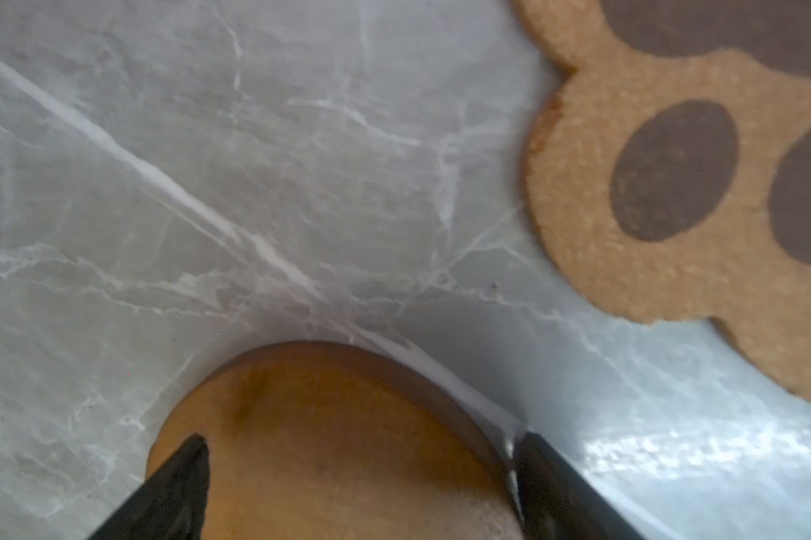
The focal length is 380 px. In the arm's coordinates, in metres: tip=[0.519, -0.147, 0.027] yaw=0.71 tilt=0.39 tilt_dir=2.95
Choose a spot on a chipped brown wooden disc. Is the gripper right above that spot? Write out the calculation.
Chipped brown wooden disc: at (356, 496)
Spot straight below the gripper: (360, 461)
Gap right in the picture ~ -0.001 m
Gap up in the picture ~ -0.009 m
Picture right, in the arm's axes = (cos(yaw), sin(yaw)) = (cos(0.71), sin(0.71)) = (0.758, 0.652)
Picture up, in the arm's axes = (-sin(yaw), cos(yaw)) = (-0.652, 0.758)
Move = gap right * picture right + gap up * picture up = -0.001 * (0.758, 0.652) + (-0.009) * (-0.652, 0.758) = (0.005, -0.007) m
Goal = tip + move = (0.519, -0.147) + (0.005, -0.007) = (0.524, -0.154) m
Length of the move = sqrt(0.005**2 + (-0.007)**2) = 0.009 m
Lined up (within 0.02 m)? 0.009 < 0.02, so yes
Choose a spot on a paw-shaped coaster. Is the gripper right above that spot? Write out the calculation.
Paw-shaped coaster: at (725, 192)
Spot straight below the gripper: (360, 461)
Gap right in the picture ~ 0.069 m
Gap up in the picture ~ 0.062 m
Picture right, in the arm's axes = (cos(yaw), sin(yaw)) = (cos(0.71), sin(0.71)) = (0.758, 0.652)
Picture up, in the arm's axes = (-sin(yaw), cos(yaw)) = (-0.652, 0.758)
Move = gap right * picture right + gap up * picture up = 0.069 * (0.758, 0.652) + 0.062 * (-0.652, 0.758) = (0.012, 0.092) m
Goal = tip + move = (0.519, -0.147) + (0.012, 0.092) = (0.531, -0.055) m
Length of the move = sqrt(0.012**2 + 0.092**2) = 0.093 m
Lined up (within 0.02 m)? 0.093 >= 0.02, so no
